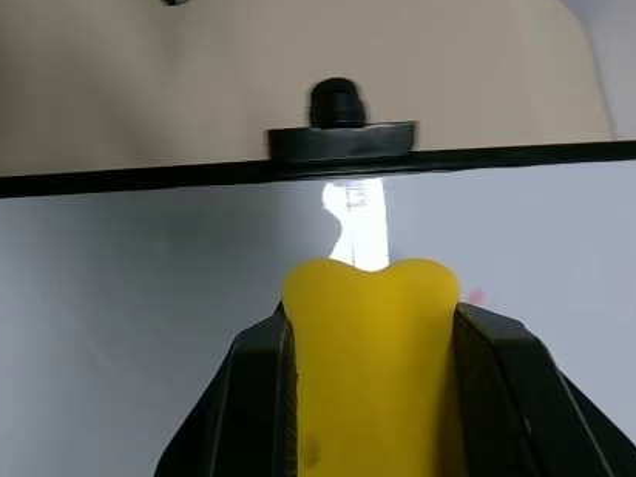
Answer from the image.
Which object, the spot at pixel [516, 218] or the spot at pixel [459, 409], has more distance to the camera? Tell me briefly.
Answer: The spot at pixel [516, 218], by depth.
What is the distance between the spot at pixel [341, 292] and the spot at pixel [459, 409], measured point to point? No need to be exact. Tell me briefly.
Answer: 1 inch
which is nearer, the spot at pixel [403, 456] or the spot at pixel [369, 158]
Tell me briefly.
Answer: The closer one is the spot at pixel [403, 456].
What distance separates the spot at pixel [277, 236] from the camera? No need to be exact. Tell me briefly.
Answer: The spot at pixel [277, 236] sits about 5 inches away.
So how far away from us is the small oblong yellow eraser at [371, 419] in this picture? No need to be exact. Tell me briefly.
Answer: The small oblong yellow eraser at [371, 419] sits about 4 inches away.
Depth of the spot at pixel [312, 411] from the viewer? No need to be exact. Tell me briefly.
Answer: Close to 4 inches.
